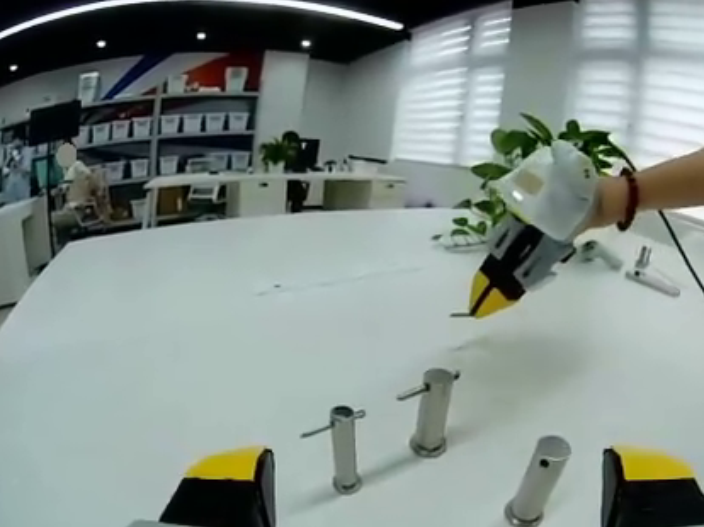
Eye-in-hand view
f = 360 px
**Question:** Does the point at 414,402 fall at a range of less than 0.45 ft from the camera? Yes or no?
**Answer:** no

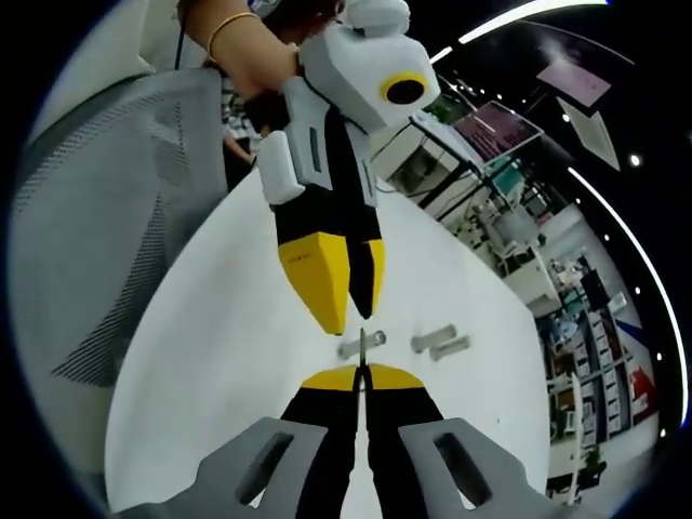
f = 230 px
**Question:** Does the point at 514,241 fall at a range of less than 5.4 ft from the camera? Yes or no?
**Answer:** no

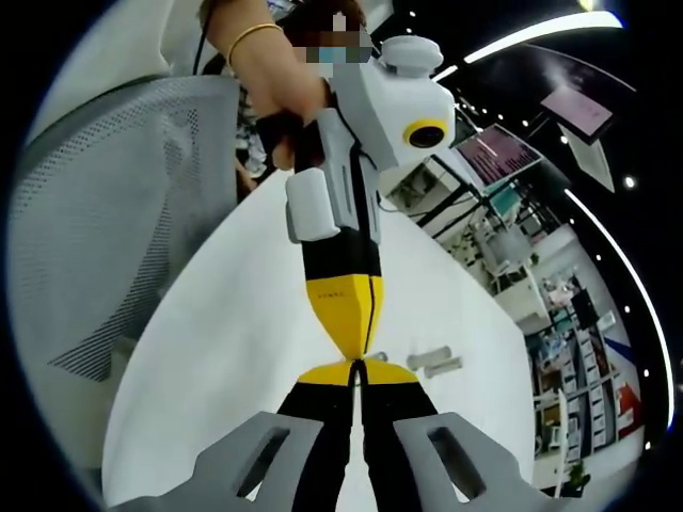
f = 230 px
**Question:** Does the point at 178,157 fall at a range of less than 1 ft from the camera? Yes or no?
**Answer:** yes

